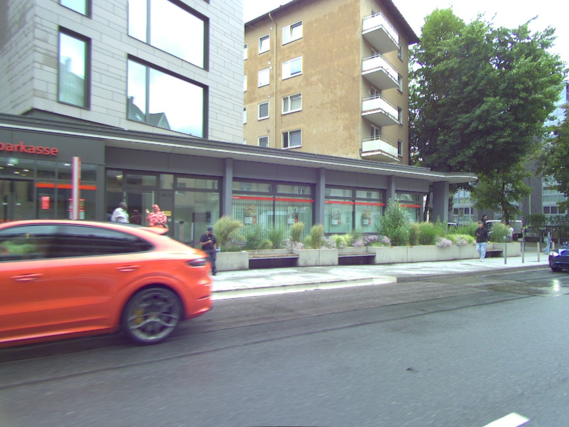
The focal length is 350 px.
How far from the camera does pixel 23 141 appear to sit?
11.4m

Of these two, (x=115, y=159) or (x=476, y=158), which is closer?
(x=115, y=159)

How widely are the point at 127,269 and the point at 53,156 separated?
9570 millimetres

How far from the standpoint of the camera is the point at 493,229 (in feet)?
67.6

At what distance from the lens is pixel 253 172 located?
16.6 metres

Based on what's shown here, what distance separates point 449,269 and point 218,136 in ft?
43.1

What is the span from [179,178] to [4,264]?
546 inches

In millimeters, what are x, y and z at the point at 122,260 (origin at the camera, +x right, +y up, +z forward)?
(-2120, -588, 4605)

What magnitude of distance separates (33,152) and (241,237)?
23.9 feet

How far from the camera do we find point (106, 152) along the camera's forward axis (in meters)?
13.5

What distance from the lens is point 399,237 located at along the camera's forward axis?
16.9m

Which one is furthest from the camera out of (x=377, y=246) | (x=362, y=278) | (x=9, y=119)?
(x=377, y=246)

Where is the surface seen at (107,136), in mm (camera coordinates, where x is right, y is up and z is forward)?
(-6417, 2699, 12813)

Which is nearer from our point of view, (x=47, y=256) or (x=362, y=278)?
(x=47, y=256)

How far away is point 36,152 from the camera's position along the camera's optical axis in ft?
38.1

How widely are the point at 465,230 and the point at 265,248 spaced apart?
1251 cm

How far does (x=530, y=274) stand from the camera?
1164 cm

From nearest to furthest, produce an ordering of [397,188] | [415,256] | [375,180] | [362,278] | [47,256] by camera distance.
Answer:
[47,256], [362,278], [415,256], [375,180], [397,188]

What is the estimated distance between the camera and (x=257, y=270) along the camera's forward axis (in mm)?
10869

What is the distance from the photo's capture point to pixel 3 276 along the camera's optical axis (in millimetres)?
3954

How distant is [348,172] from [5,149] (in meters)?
14.9

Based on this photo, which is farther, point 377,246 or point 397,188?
point 397,188

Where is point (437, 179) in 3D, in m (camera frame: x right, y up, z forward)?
(10.26, 2.18, 23.32)
